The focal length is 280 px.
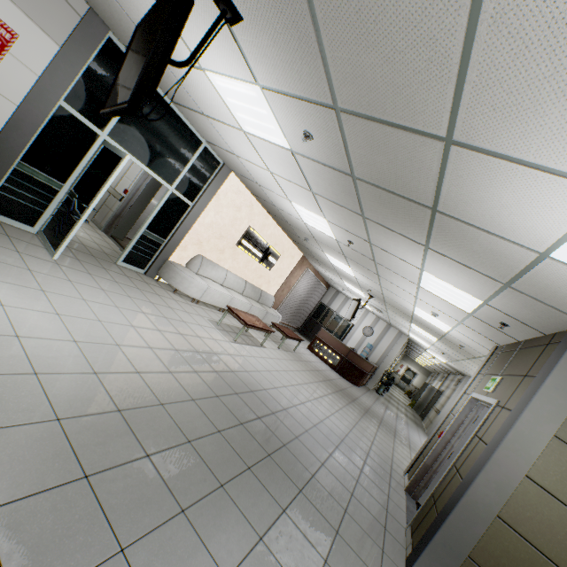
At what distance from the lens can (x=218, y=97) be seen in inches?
151

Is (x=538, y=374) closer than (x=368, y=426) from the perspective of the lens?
Yes

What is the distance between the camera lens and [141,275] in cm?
654

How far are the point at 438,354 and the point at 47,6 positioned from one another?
15.4 m

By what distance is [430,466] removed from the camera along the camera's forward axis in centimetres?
509

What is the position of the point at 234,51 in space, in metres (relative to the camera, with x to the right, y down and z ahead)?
(-0.47, -2.23, 2.72)

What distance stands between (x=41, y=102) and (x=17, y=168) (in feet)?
3.40

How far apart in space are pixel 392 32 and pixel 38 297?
4106mm

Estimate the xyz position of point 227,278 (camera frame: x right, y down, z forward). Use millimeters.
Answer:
(-1743, -151, 8781)

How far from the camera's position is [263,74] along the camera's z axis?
2.75 m

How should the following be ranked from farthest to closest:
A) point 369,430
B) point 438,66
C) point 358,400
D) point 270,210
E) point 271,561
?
point 358,400, point 270,210, point 369,430, point 271,561, point 438,66

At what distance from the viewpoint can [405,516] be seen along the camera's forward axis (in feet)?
13.8

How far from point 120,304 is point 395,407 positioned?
14396mm

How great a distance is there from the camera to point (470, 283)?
156 inches

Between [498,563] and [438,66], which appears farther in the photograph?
[498,563]

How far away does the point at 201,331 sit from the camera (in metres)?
5.76

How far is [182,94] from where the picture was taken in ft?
15.0

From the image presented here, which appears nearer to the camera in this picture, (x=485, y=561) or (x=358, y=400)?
(x=485, y=561)

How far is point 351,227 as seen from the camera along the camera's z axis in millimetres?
5074

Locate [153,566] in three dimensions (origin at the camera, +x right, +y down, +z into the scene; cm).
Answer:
(-75, 163, 163)

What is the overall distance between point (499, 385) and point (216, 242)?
6.89 m

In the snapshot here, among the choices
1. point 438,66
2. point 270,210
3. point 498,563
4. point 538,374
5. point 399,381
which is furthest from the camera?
point 399,381

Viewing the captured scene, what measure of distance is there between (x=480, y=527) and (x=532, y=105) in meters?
3.75
